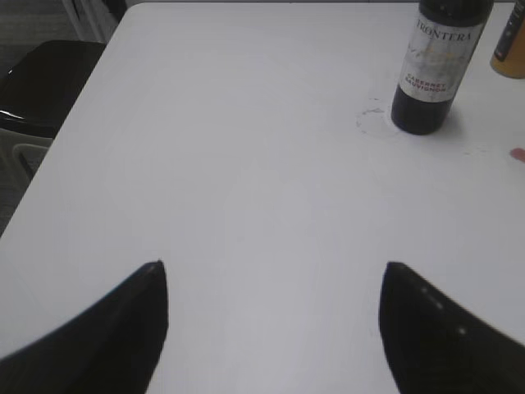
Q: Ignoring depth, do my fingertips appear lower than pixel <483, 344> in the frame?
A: No.
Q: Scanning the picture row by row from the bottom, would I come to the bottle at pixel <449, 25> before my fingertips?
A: No.
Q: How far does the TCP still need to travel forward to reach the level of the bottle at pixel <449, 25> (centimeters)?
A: I'd say 28.7 centimeters.
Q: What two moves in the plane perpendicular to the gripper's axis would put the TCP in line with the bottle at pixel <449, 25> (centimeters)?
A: It's 15.9 centimeters right and 8.0 centimeters up.
